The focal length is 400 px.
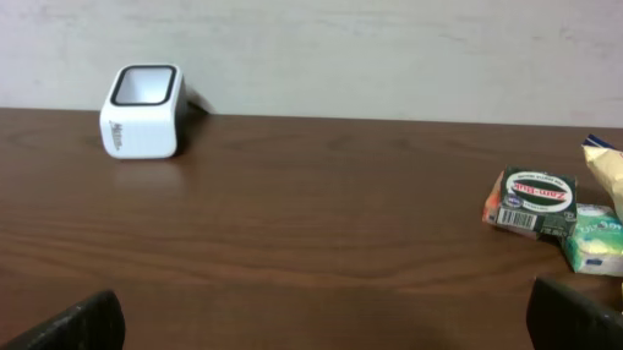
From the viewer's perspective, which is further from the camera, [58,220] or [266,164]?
[266,164]

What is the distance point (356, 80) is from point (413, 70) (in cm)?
8.1

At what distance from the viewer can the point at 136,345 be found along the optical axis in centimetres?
27.5

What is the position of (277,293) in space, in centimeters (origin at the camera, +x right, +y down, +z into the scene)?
(-2.7, 9.4, 31.6)

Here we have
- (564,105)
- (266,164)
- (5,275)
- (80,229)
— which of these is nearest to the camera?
(5,275)

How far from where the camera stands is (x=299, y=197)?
429 millimetres

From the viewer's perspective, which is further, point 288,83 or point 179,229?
point 288,83

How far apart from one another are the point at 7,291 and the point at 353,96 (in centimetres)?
45.8

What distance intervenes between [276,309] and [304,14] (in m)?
0.393

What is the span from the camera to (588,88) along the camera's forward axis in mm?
572

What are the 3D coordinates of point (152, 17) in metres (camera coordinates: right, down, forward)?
(-0.219, -0.216, 0.547)

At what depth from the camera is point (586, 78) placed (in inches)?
22.25

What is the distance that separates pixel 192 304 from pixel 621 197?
36.7 cm

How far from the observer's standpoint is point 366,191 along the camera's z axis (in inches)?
17.33

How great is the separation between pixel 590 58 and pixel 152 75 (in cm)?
60.0

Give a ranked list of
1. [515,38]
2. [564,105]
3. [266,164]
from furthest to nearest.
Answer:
[564,105]
[515,38]
[266,164]

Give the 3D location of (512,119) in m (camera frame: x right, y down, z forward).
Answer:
(0.305, -0.085, 0.597)

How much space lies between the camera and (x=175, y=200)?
423mm

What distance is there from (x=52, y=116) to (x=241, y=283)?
0.476m

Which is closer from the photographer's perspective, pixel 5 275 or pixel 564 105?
pixel 5 275

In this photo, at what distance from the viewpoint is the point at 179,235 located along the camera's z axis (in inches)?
14.73

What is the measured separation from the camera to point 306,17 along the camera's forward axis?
53.4cm

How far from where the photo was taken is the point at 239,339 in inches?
11.00
